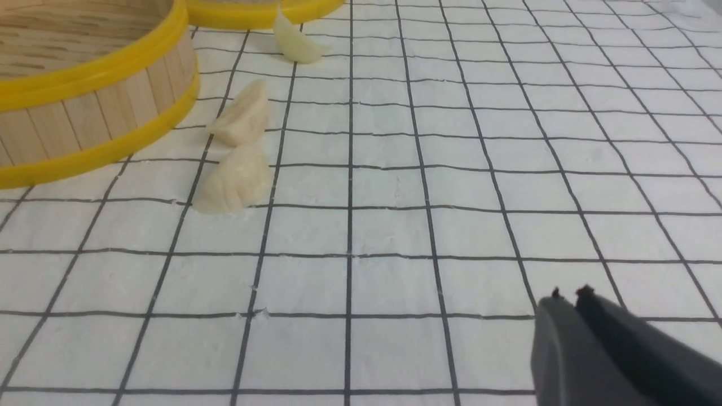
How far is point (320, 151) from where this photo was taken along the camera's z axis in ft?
1.140

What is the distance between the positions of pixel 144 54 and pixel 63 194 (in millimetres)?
96

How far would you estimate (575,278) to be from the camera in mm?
278

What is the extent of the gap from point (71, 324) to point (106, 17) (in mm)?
291

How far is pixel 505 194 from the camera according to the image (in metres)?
0.325

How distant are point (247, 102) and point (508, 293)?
0.218 m

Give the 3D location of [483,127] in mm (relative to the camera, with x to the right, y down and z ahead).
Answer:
(83, -63, 381)

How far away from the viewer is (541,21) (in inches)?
20.86

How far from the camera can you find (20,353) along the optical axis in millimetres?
227

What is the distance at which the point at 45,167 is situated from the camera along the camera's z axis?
11.98 inches

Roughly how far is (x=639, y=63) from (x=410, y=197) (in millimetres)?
299

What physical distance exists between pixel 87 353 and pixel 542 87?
0.374 m

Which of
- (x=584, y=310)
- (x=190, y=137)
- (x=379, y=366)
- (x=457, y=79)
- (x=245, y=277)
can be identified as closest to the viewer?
(x=584, y=310)

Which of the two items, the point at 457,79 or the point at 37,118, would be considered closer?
the point at 37,118

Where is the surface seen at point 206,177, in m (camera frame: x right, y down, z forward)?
(-0.103, -0.022, 0.321)

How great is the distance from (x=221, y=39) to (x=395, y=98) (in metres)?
0.176

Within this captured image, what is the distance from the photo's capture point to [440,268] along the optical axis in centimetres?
27.7

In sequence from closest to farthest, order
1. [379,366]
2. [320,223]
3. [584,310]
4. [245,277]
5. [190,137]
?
[584,310]
[379,366]
[245,277]
[320,223]
[190,137]

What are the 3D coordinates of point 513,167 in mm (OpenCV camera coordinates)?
(96, -30, 346)

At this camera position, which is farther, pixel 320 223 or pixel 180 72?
pixel 180 72

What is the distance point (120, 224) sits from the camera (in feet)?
0.941

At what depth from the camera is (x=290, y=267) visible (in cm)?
27.2
